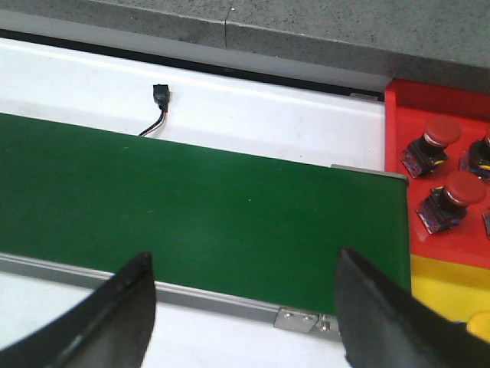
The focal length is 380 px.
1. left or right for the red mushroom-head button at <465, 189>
Looks like right.
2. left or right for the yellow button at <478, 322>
Looks like right.
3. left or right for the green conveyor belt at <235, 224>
Looks like left.
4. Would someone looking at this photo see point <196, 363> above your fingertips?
Nope.
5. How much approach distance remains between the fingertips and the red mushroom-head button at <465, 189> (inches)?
9.5 in in the pointing direction.
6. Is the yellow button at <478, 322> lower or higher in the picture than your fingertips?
In the picture, the yellow button at <478, 322> appears lower than the fingertips.
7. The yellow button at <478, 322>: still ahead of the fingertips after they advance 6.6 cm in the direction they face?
Yep
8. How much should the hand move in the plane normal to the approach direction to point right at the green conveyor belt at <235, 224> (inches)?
The sideways and vertical offset from the gripper's axis to the green conveyor belt at <235, 224> is 0.4 in to the left and 3.8 in down.
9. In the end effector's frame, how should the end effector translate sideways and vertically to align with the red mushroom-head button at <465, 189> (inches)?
Go 8.2 in to the right and 2.8 in down.
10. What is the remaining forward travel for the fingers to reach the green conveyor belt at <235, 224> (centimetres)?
The green conveyor belt at <235, 224>: 21.5 cm.
